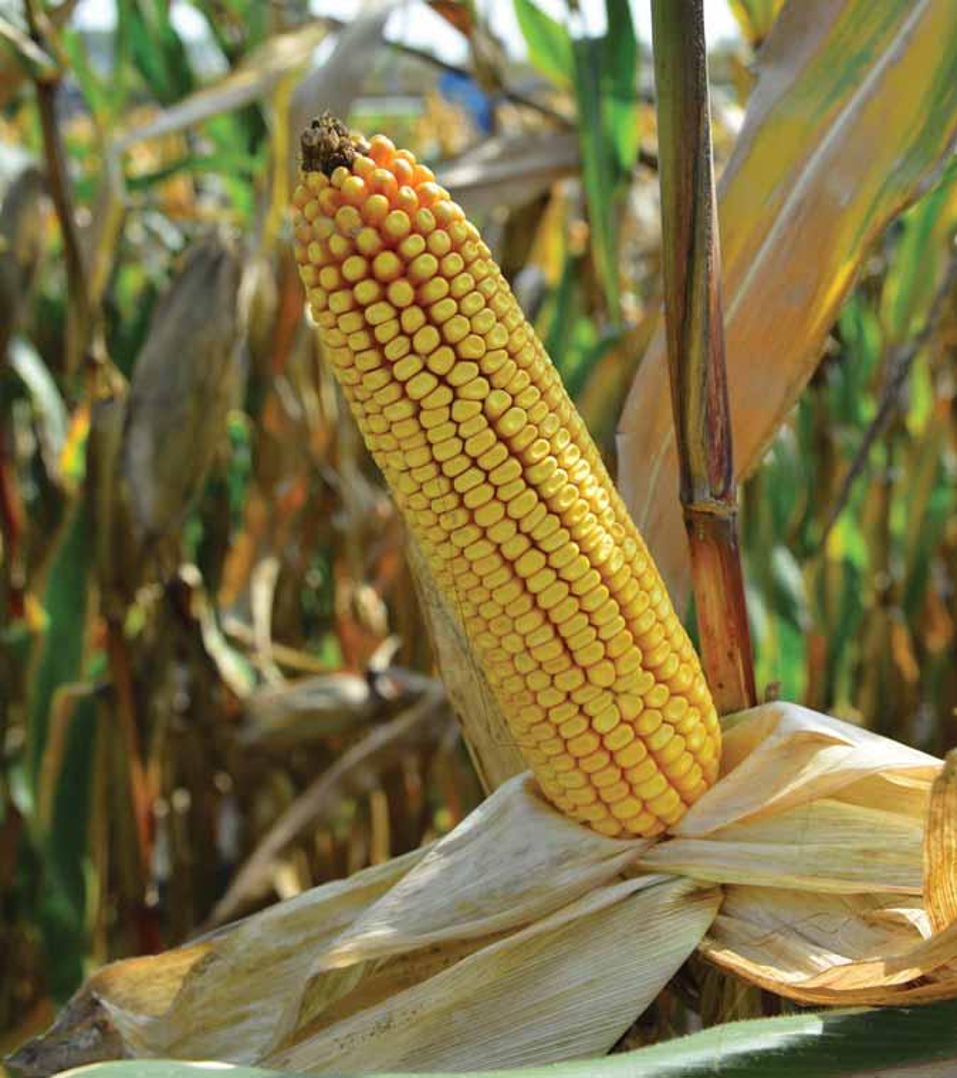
Operator: how far away is the corn cob from the camera in this shot
Answer in cm.
Robot: 49.7 cm, roughly.
Operator: Pixel (778,95) is it farther from camera than pixel (616,361)?
Robot: no
Operator: From this vantage point, how far off is pixel (795,242) in cm?
Robot: It's about 57.4 cm away.
Operator: For this image, determine the depth of pixel (533,428). Answer in cm.
Robot: The depth is 49.7 cm.
Operator: Compute the norm of the vector from pixel (533,428) to the corn cob located at (503,490). Answer in cm.
Robot: Somewhere around 1.7 cm.
